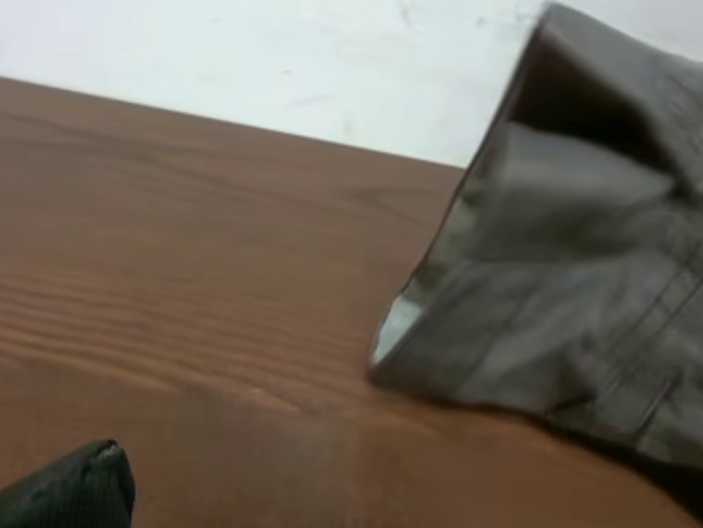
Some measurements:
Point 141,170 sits 0.500 m from the camera.
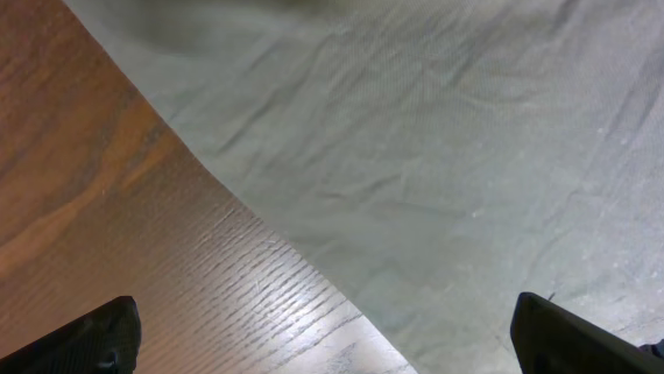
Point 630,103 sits 0.220 m from the camera.
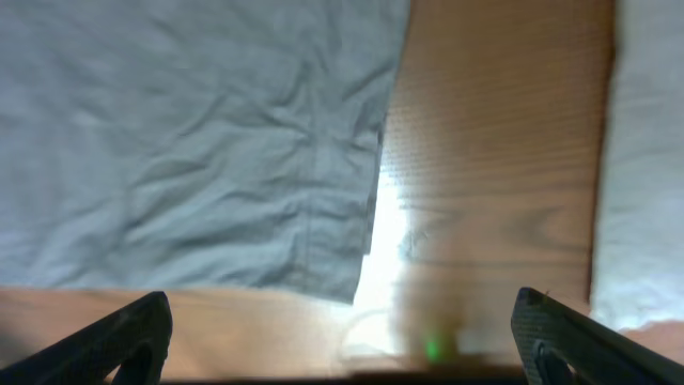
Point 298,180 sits 0.262 m from the camera.
